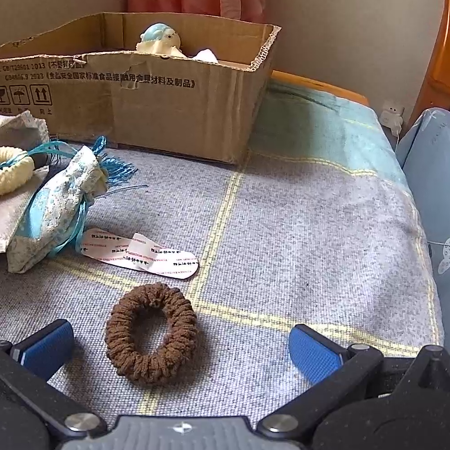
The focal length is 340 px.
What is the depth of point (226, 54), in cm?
37.8
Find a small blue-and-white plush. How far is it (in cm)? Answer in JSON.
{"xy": [157, 39], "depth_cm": 34.8}
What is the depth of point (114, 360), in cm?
13.0
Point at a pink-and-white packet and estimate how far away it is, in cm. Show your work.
Pixel: (144, 256)
Edge pixels: (80, 240), (198, 264)
Size in pixels = sqrt((198 - 80)^2 + (264 - 240)^2) = 120 px
Physical size: about 6.8 cm
Distance = focal length * physical size / size in pixels = 340 * 6.8 / 120 = 19.3 cm
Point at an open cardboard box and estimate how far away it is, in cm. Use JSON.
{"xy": [148, 114], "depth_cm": 22.1}
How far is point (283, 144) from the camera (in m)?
0.26
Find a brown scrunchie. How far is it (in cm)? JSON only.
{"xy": [151, 338], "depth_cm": 15.0}
